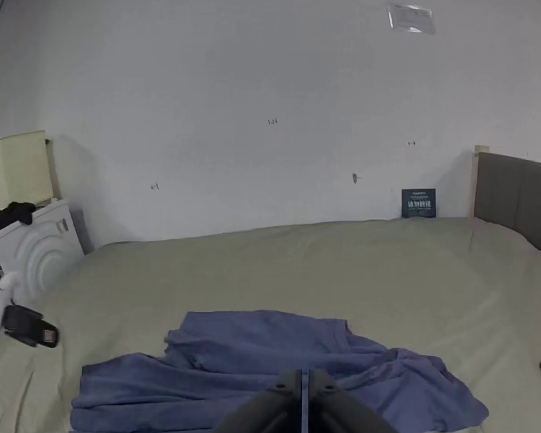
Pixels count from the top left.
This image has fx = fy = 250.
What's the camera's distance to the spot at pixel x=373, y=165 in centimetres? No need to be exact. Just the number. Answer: 105
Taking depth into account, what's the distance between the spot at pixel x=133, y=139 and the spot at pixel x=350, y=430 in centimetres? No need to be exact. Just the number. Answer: 144
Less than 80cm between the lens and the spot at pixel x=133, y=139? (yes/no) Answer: No.
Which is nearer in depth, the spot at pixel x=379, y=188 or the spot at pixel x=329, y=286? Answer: spot at pixel x=329, y=286
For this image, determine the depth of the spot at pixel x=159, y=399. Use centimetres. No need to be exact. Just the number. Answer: 30
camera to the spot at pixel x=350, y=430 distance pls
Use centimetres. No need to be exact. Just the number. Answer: 5
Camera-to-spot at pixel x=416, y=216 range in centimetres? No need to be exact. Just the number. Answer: 106
